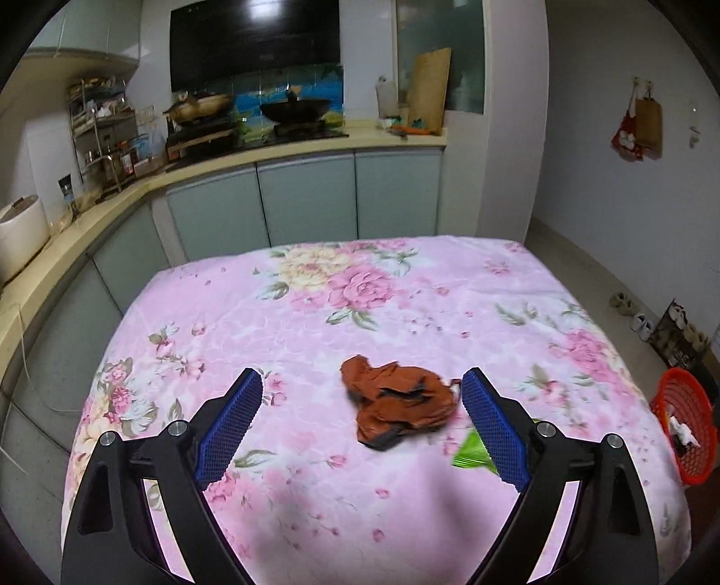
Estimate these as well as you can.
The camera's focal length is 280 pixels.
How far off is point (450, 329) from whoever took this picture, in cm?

Approximately 29 cm

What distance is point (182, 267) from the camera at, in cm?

Approximately 37 cm

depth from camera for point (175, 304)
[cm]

Approximately 31 cm

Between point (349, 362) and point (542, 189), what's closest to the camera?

Point (349, 362)

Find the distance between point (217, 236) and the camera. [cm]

Approximately 96 cm

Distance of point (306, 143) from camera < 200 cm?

Yes

